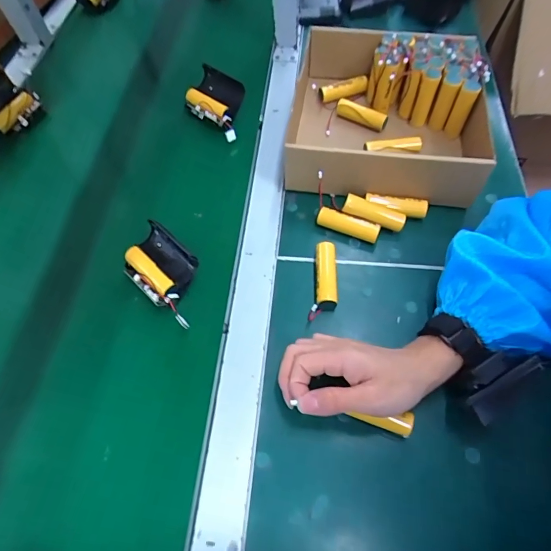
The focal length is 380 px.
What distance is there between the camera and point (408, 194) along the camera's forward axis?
44.8 cm

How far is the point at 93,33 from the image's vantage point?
76.8 cm

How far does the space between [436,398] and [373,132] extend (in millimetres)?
357

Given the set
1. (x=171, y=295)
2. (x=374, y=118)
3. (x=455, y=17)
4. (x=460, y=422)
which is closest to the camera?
(x=460, y=422)

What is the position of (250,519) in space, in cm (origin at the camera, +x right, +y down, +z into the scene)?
(-2.1, 20.2, 31.5)

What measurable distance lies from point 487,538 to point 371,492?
92mm

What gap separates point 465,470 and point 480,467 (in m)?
0.012

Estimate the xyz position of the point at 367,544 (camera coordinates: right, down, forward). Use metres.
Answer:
(0.075, 0.219, 0.311)

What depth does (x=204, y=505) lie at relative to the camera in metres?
0.319

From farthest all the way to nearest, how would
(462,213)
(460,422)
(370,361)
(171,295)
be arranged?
(462,213) > (171,295) > (460,422) > (370,361)

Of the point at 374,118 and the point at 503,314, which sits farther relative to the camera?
the point at 374,118

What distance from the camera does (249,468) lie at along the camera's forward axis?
1.089 ft

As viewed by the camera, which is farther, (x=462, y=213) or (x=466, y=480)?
(x=462, y=213)

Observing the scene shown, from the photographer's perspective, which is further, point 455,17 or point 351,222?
point 455,17

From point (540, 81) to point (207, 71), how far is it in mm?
480

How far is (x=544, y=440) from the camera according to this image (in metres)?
0.322

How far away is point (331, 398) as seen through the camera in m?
0.309

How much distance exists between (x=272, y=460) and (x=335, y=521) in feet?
0.229

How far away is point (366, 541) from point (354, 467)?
55mm

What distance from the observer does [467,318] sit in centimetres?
33.3

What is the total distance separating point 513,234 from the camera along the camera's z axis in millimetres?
359

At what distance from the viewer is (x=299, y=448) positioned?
346 mm

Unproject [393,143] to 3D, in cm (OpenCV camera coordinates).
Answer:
(15.2, -17.0, 49.0)
